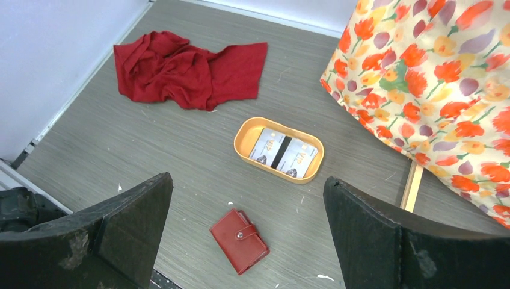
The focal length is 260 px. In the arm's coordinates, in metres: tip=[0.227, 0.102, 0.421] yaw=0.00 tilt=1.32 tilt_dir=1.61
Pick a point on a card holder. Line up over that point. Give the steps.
Card holder: pixel (239, 240)
Where the gripper would land: (283, 245)
Error right in the picture: about -0.084 m
Error up in the picture: about 0.008 m
Picture right, in the arm's axes = (cos(yaw), sin(yaw)) = (cos(0.00), sin(0.00)) = (1.000, 0.000)
Picture up, in the arm's axes = (-sin(yaw), cos(yaw)) = (0.000, 1.000)
Move = error right * picture right + error up * picture up = -0.084 * (1.000, 0.000) + 0.008 * (0.000, 1.000) = (-0.084, 0.008) m
New position = tip + move = (0.227, 0.102) + (-0.084, 0.008) = (0.143, 0.110) m
Length of the move = sqrt((-0.084)^2 + 0.008^2) = 0.084 m
Already lined up (within 0.02 m)? 0.084 >= 0.02, so no
